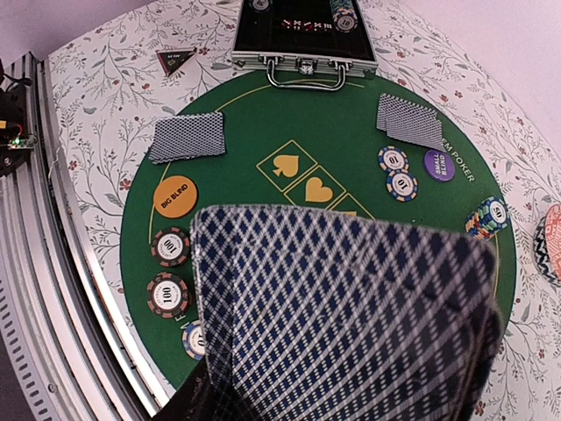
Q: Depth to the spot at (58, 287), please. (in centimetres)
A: 26.1
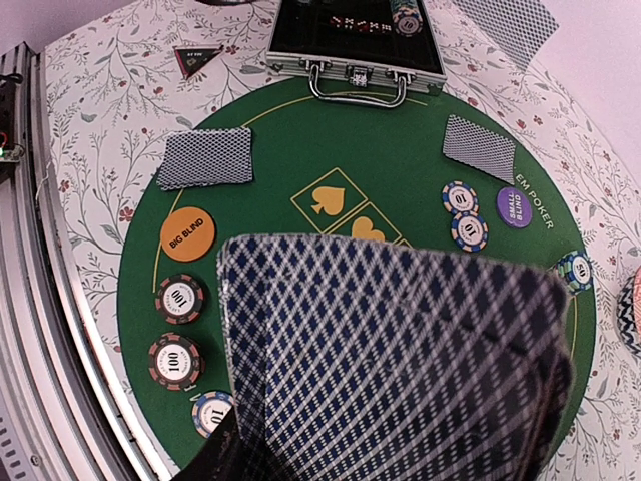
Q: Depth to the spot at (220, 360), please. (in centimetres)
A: 24.3
